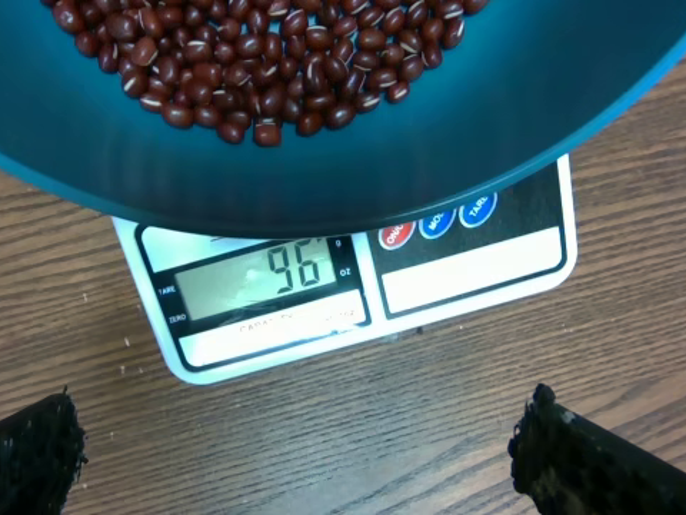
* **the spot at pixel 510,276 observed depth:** 17.0 cm
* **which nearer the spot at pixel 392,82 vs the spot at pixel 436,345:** the spot at pixel 392,82
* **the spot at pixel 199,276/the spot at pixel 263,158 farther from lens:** the spot at pixel 199,276
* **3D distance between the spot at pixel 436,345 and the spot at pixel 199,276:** 9.5 cm
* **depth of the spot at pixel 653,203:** 19.0 cm
